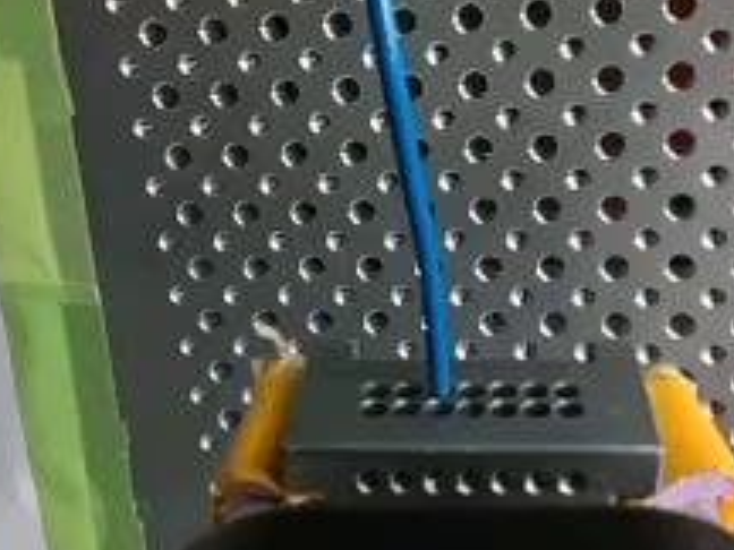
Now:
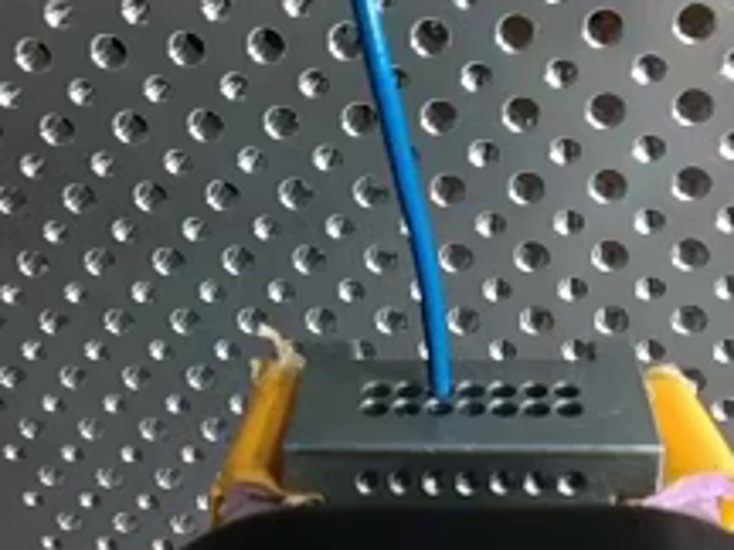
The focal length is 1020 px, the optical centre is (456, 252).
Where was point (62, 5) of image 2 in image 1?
[346, 289]
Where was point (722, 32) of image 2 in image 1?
out of view
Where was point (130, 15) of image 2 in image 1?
[395, 298]
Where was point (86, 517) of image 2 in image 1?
out of view
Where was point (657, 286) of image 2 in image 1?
out of view
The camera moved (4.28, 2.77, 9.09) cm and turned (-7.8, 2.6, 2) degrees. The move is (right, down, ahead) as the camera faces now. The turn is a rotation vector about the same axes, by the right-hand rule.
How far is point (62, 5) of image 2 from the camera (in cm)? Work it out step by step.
In image 1: (346, 289)
Lens distortion: small
Corrected for the turn = (346, 289) rotated by (7.8, -2.6, -2) degrees = (297, 154)
Parallax in x = 297 - 62 = 235 px
Pixels from centre = 297 - 456 = -159 px
Depth = (focal length · move right - pixels from centre · move ahead) / parallax = (1020 · 4.28 - (-159) · 9.09) / 235 = (4365.6 - (-1445.31)) / 235 = 5810.91 / 235 = 24.7 cm
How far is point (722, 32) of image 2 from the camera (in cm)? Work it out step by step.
In image 1: out of view, so can't triangulate
Depth by eye ≈ 23.0 cm
